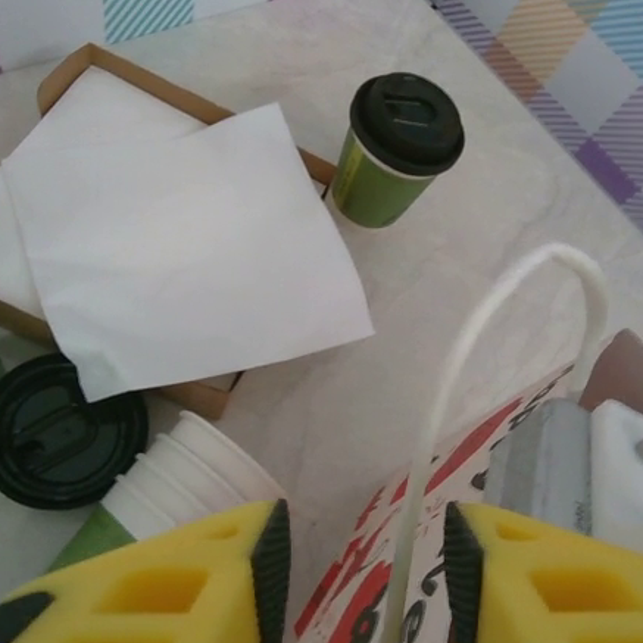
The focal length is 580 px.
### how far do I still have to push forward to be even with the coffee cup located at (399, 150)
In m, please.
Roughly 0.343 m ahead of the tips.

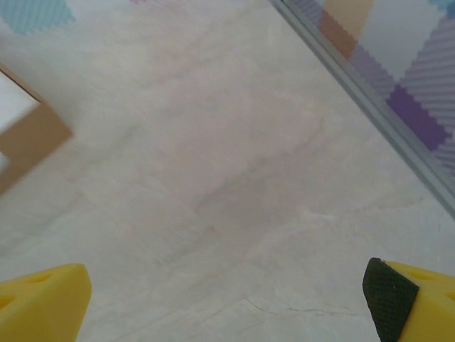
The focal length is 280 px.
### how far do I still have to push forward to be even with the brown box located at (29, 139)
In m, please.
Roughly 0.192 m ahead of the tips.

